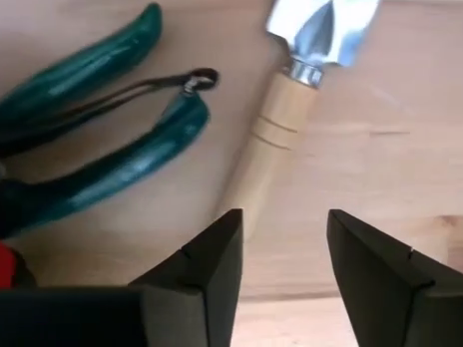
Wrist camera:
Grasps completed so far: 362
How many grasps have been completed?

362 grasps

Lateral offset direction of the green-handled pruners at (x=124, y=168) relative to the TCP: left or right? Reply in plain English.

Left for the green-handled pruners at (x=124, y=168).

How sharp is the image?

The image is somewhat soft and blurry.

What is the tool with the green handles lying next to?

A trowel with a wooden handle.

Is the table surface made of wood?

Yes, it looks wooden.

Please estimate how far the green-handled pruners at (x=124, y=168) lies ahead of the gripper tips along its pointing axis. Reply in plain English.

Estimated 0.6 centimeters.

